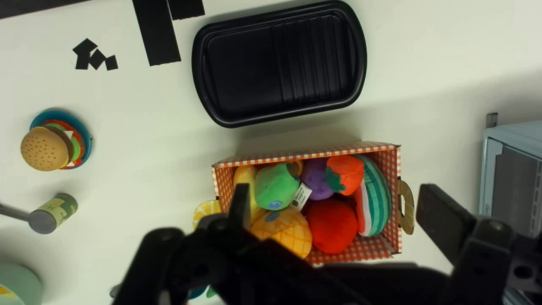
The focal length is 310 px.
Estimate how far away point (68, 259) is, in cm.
58.9
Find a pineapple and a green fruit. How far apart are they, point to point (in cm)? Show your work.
Pineapple: at (292, 233), depth: about 42.3 cm
Green fruit: at (277, 186), depth: about 41.9 cm
Gap across the image: about 6.7 cm
Depth gap = 42.3 - 41.9 = 0.4 cm
Straight-line distance = sqrt(gap across the image^2 + depth gap^2) = sqrt(6.7^2 + 0.4^2) = 6.7 cm
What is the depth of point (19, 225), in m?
0.565
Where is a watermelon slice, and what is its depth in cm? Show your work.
Pixel: (377, 199)
Edge pixels: (354, 197), (388, 192)
Size in pixels = sqrt((388 - 354)^2 + (197 - 192)^2) = 34 px
Actual size: about 4.9 cm
Distance = focal length * actual size / size in pixels = 310 * 4.9 / 34 = 44.7 cm
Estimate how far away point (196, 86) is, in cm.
47.3
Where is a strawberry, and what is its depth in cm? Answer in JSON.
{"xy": [349, 174], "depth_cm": 40.8}
